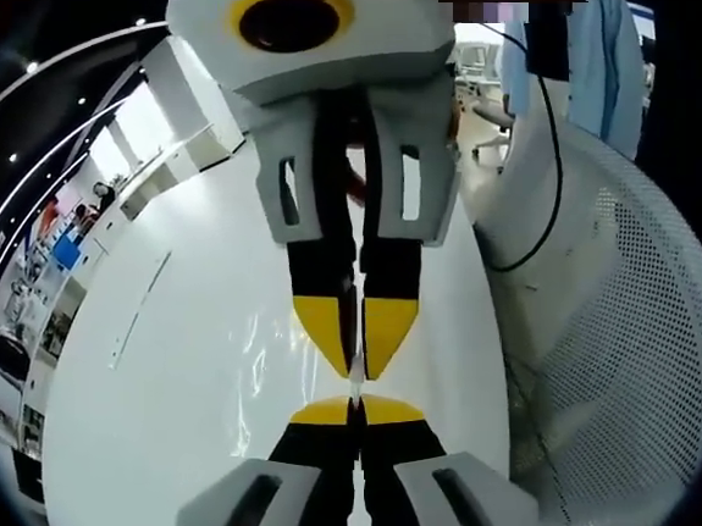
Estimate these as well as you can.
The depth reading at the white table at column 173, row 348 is 29.1 centimeters.
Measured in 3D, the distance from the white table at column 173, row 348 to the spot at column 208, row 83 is 448.9 centimeters.
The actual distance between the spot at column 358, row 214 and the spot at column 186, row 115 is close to 440.1 centimeters.
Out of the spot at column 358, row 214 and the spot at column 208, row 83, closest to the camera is the spot at column 358, row 214.
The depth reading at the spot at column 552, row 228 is 18.1 centimeters.
